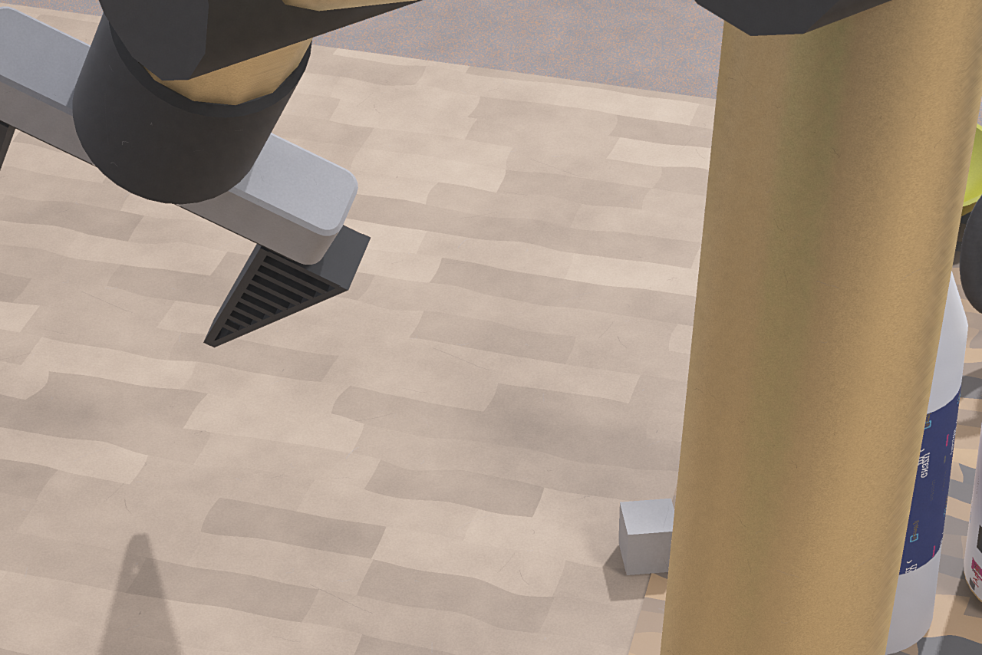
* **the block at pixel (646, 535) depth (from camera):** 41.6 inches
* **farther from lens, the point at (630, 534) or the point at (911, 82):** The point at (630, 534)
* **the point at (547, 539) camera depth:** 42.9 inches
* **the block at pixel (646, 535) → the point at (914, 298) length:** 16.6 inches
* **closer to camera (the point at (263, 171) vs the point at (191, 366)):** The point at (263, 171)
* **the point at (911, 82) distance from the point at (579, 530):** 20.2 inches
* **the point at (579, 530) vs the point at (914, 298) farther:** The point at (579, 530)
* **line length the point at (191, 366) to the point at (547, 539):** 7.9 inches
